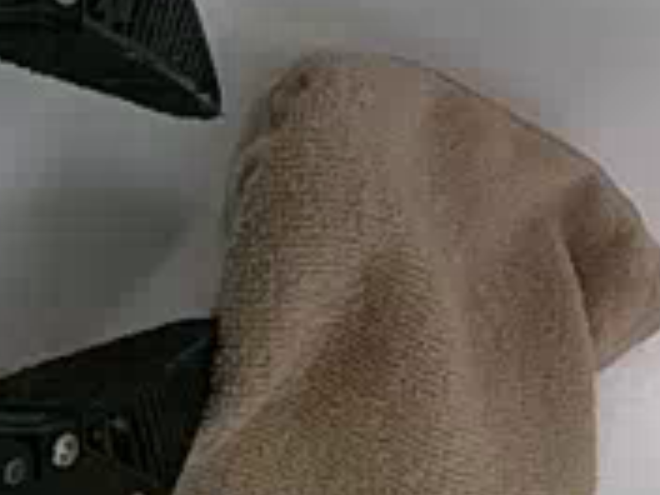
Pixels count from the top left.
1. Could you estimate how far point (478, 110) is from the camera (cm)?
It's about 24.5cm away.
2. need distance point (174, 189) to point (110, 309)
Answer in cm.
approx 3.5cm
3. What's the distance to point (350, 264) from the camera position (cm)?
It's roughly 21.5cm from the lens.
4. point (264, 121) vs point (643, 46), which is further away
The farther one is point (643, 46).
